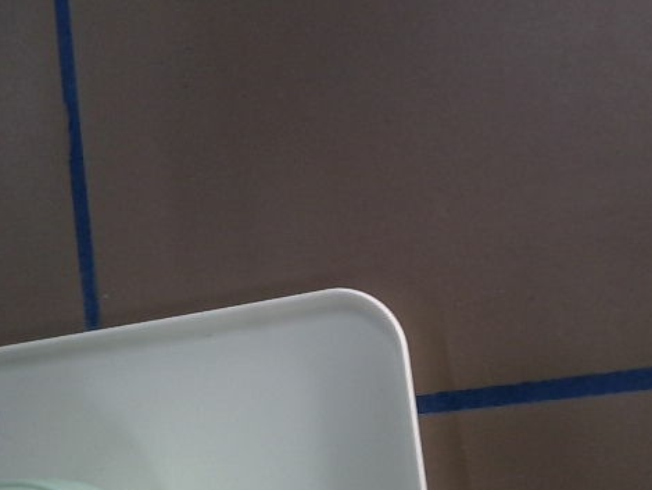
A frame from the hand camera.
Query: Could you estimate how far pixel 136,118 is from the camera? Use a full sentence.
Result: From where the picture was taken, pixel 136,118 is about 0.375 m away.
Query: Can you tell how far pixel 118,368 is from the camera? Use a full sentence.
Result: The depth of pixel 118,368 is 0.360 m.
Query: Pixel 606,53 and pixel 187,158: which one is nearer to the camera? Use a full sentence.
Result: Of pixel 606,53 and pixel 187,158, the shallower in depth is pixel 606,53.
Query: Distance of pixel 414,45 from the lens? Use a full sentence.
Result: The estimated depth of pixel 414,45 from the camera is 0.326 m.
